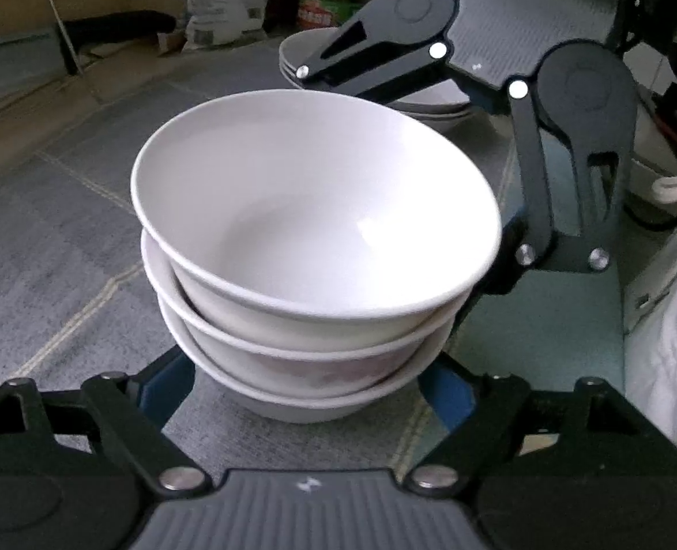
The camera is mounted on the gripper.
For the point at [340, 33] versus the point at [277, 525], the deeper object is the point at [340, 33].
Relative to the camera, the point at [285, 43] sits at a depth of 33.6 cm.
Between the point at [144, 49] and the point at [516, 94], the greater distance from the camera belongs to the point at [144, 49].
From the viewpoint of this photo, the point at [477, 343] is 20.1 cm away.
The distance between the lens and the point at [421, 185] is 14.9 cm.
Measured point to point, the point at [421, 185] and the point at [277, 525] are 12.5 cm apart.
